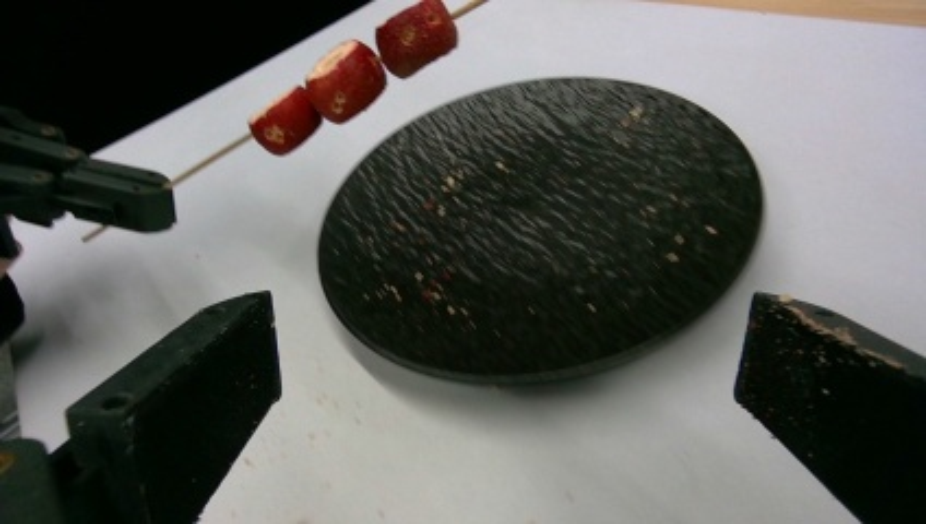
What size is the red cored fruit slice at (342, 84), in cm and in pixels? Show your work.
Physical span ≈ 3.0 cm
Opposite edges: (317, 110), (374, 53)
Span in pixels = √((374 - 317)² + (110 - 53)²) = 81 px
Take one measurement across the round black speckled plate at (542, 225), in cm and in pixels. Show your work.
Physical span ≈ 19.9 cm
Opposite edges: (322, 231), (756, 231)
Span in pixels = 756 - 322 = 434 px
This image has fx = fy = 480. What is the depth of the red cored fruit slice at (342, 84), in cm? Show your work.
Depth = focal length · physical span / span in pixels = 480 · 3.0 / 81 = 17.8 cm
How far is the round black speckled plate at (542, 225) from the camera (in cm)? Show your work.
Depth = focal length · physical span / span in pixels = 480 · 19.9 / 434 = 22.0 cm
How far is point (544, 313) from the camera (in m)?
0.19
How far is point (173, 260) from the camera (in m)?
0.30
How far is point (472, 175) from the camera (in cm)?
27.0
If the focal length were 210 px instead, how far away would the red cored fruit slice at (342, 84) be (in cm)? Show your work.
Depth = focal length · physical span / span in pixels = 210 · 3.0 / 81 = 7.8 cm
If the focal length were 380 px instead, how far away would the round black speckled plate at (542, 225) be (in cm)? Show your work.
Depth = focal length · physical span / span in pixels = 380 · 19.9 / 434 = 17.4 cm
